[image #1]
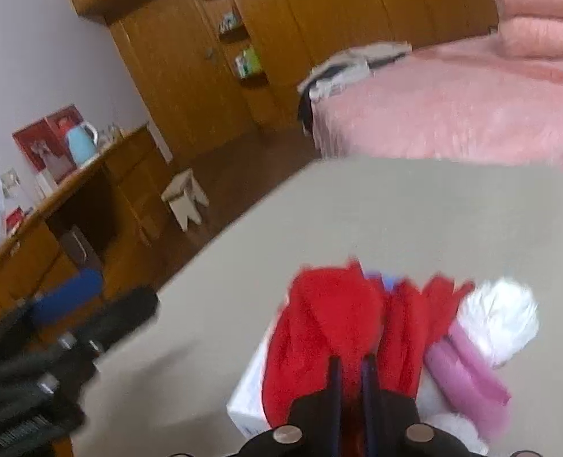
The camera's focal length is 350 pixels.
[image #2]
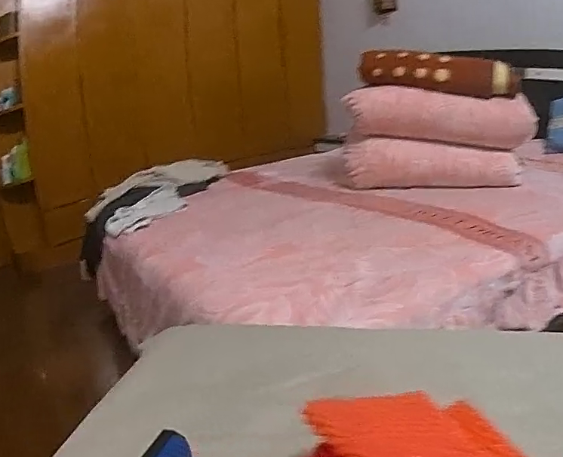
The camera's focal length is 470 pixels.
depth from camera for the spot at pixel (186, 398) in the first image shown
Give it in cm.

28.3cm.

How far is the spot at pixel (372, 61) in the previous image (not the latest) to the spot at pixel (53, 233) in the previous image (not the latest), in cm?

167.0cm.

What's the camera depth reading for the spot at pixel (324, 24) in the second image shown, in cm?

365.1cm.

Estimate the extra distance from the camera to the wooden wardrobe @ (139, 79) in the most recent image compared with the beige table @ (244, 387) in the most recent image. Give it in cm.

253.4cm.

